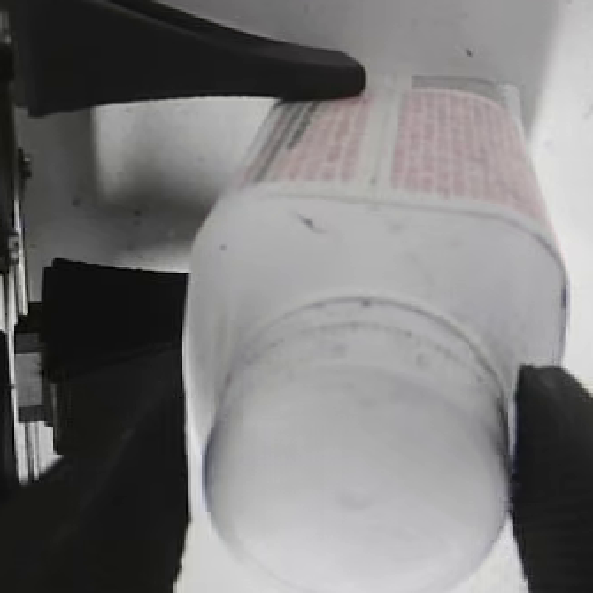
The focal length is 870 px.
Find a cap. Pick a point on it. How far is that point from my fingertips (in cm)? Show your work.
Where the fingertips would meet: at (351, 435), depth ≈ 12.1 cm
Cap: at (356, 480), depth ≈ 10.4 cm
Ahead = object depth - fingertip depth = 10.4 - 12.1 = -1.7 cm
Right of the fingertips ≈ 0.1 cm
Down from the fingertips ≈ 0.2 cm
Distance = √(ahead² + right² + down²) = √((-1.7)² + 0.1² + 0.2²) = 1.7 cm
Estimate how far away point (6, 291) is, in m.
0.19
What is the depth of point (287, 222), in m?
0.12
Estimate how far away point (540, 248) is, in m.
0.12
